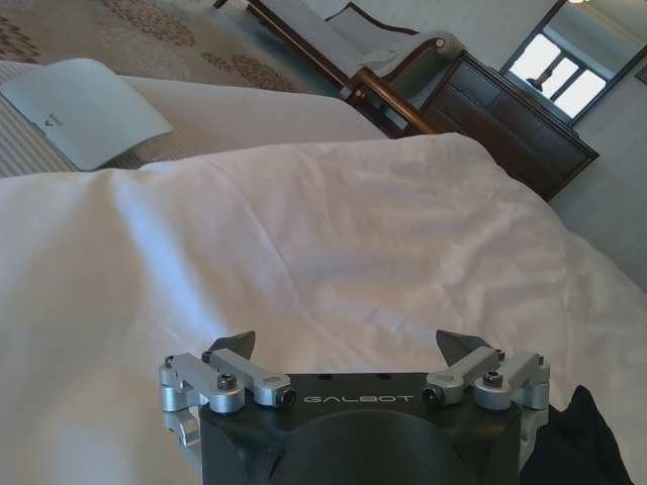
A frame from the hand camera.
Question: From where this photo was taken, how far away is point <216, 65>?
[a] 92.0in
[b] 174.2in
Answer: a

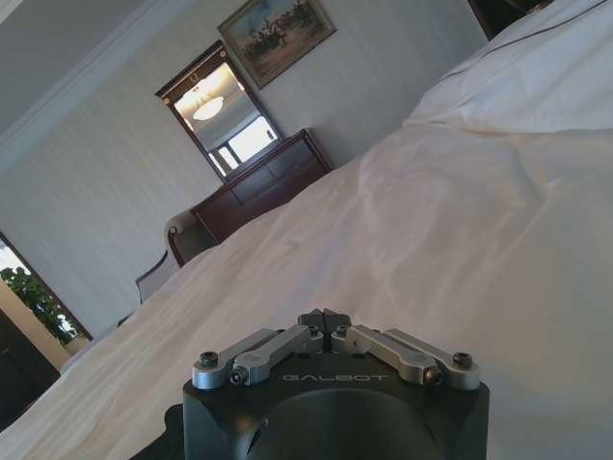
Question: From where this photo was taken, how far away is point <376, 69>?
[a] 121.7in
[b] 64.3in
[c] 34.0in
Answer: a

